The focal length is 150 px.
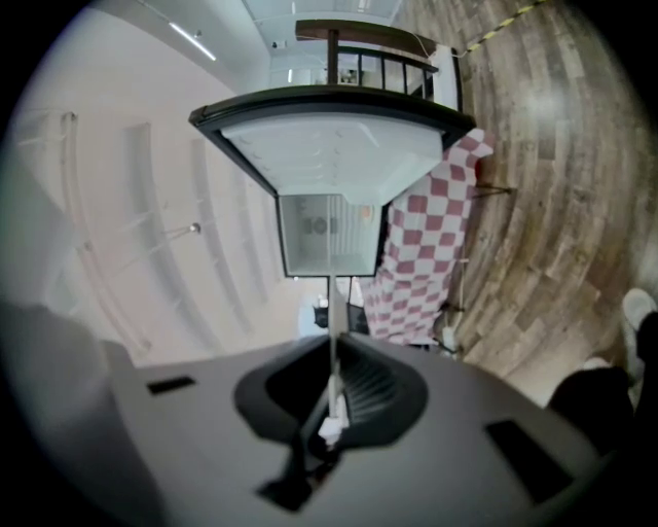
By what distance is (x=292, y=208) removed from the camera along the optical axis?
0.720 meters

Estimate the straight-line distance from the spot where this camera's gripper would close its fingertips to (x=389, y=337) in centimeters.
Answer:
90.6

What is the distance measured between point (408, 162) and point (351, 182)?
7.75 inches

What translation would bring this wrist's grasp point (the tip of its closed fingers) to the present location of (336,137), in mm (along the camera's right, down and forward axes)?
(15, -275, 130)

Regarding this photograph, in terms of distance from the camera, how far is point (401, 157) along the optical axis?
28.9cm

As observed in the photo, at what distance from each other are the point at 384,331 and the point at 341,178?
802 millimetres

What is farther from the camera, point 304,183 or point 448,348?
point 448,348

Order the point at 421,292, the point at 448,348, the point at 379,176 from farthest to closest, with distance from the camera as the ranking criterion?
the point at 448,348
the point at 421,292
the point at 379,176

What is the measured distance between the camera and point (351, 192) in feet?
1.606

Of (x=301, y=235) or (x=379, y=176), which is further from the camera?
(x=301, y=235)

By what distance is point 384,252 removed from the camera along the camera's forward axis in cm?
69.2

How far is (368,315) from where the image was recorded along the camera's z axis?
3.176 feet

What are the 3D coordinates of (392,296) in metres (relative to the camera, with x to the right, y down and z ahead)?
(0.280, 0.172, 0.687)

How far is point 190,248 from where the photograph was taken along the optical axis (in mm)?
2343

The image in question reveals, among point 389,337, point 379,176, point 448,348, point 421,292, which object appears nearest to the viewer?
point 379,176

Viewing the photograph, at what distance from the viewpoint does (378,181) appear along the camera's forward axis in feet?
1.410

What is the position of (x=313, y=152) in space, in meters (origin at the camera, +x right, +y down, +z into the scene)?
(-0.041, -0.228, 0.288)

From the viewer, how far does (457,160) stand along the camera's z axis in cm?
42.1

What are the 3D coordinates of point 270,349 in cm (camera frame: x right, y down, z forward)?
(-3.5, 5.0, 7.7)

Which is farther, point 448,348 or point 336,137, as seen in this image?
point 448,348

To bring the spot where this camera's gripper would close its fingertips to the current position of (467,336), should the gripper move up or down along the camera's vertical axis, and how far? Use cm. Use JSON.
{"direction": "down", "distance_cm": 49.6}

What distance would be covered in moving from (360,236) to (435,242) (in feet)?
1.309

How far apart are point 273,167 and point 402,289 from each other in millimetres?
679

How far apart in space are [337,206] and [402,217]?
1.218 ft

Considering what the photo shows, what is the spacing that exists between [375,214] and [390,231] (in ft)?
0.312

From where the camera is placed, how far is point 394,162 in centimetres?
31.0

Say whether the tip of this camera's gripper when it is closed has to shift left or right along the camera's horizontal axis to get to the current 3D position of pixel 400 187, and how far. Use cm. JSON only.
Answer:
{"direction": "right", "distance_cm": 18.2}
